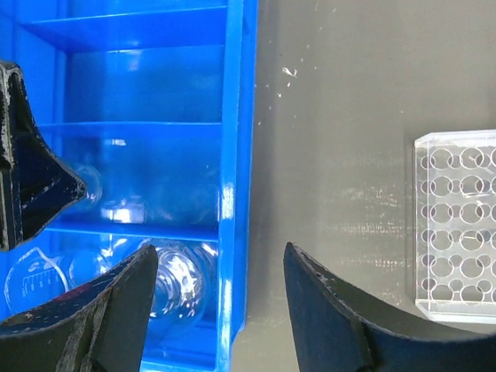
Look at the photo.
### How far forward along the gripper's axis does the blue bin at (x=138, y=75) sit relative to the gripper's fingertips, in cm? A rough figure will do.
22 cm

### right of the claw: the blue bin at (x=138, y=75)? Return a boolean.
False

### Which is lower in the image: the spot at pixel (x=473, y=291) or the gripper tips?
The spot at pixel (x=473, y=291)

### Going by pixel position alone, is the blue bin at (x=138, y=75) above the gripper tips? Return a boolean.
True

